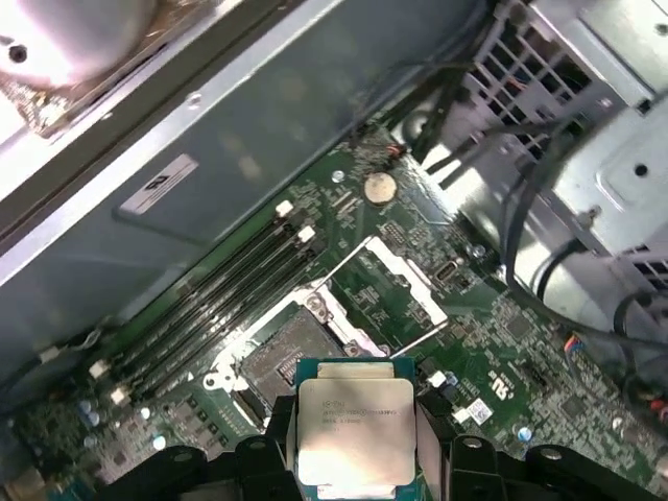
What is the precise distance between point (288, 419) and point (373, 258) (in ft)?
0.47

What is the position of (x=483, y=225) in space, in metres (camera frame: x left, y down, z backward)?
(-0.102, -0.019, -0.276)

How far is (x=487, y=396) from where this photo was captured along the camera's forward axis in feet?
0.84

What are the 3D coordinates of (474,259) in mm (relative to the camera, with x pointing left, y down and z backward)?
(-90, 3, -262)

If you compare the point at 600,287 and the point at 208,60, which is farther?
the point at 600,287

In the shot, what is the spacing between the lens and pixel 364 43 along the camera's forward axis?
17.7cm

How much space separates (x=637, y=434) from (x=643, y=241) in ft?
0.48

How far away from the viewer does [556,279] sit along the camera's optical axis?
0.27 meters

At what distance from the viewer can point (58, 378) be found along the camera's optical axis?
25.7 cm

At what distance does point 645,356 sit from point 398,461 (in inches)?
7.60

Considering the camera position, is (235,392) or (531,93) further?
(235,392)

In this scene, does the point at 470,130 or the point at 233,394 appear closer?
the point at 233,394

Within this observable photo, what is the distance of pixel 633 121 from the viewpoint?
0.18m

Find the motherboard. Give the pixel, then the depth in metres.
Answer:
[502,344], 0.258 metres

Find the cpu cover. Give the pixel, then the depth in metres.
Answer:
(409, 275), 0.259 metres

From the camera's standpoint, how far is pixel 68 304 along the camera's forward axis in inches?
7.56

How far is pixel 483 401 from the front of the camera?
0.26m

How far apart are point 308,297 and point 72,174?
15.8 centimetres

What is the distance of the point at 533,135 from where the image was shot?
25.7 centimetres
